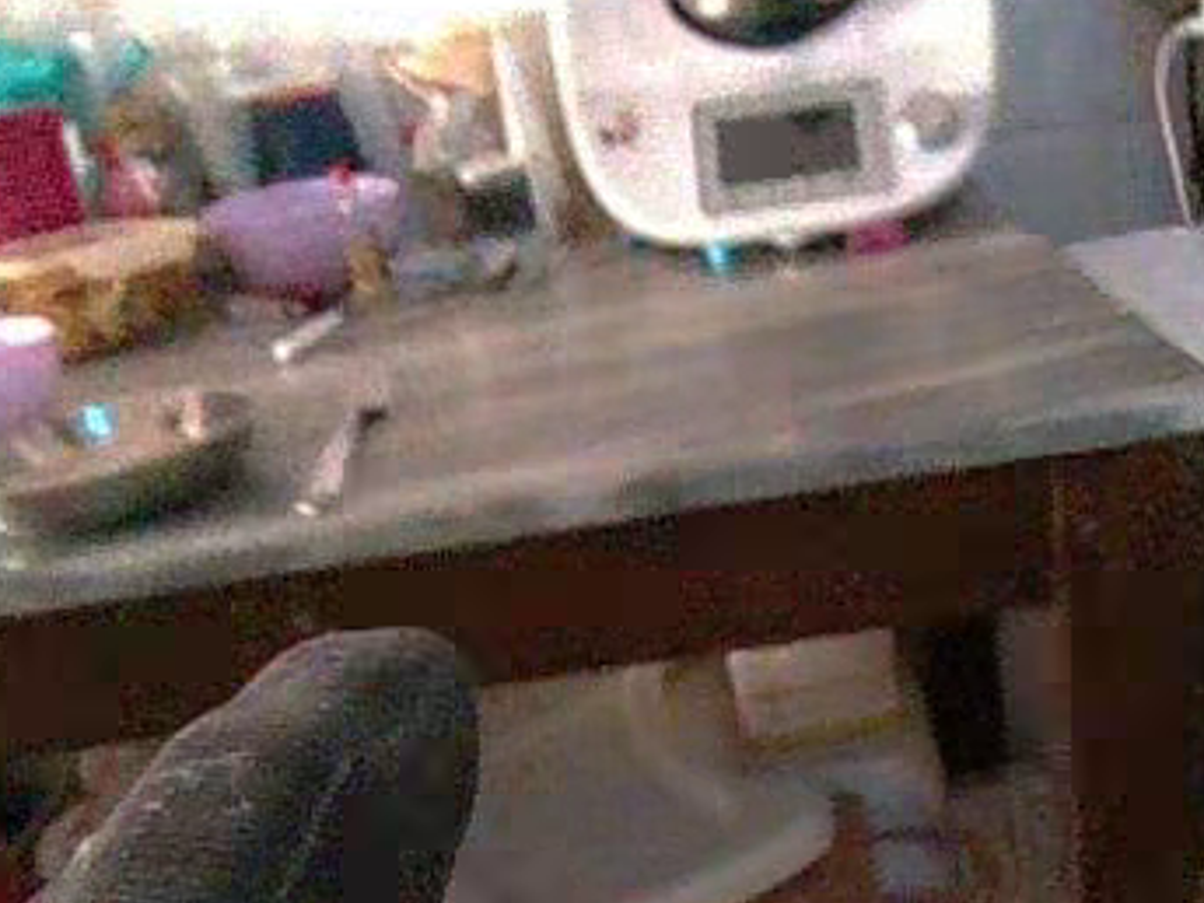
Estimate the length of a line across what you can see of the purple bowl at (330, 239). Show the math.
Real size ≈ 11.9 cm
Opposite edges: (223, 246), (397, 236)
Size in pixels = √((397 − 223)² + (246 − 236)²) = 174 px
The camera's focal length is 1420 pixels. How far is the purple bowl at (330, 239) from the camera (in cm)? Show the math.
Depth = focal length × real size / size in pixels = 1420 × 11.9 / 174 = 97.1 cm
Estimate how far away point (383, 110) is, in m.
1.100
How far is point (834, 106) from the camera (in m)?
0.876
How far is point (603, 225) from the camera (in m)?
1.077
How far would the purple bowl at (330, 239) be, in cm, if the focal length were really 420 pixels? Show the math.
Depth = focal length × real size / size in pixels = 420 × 11.9 / 174 = 28.7 cm
